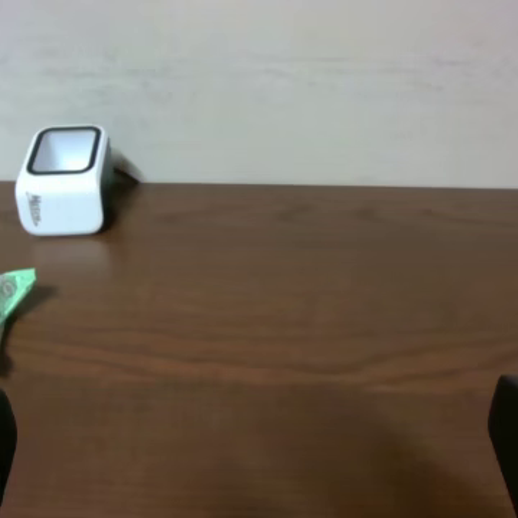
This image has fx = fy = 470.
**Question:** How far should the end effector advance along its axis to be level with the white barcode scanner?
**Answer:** 15.7 in

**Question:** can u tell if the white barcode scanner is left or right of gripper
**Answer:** Left

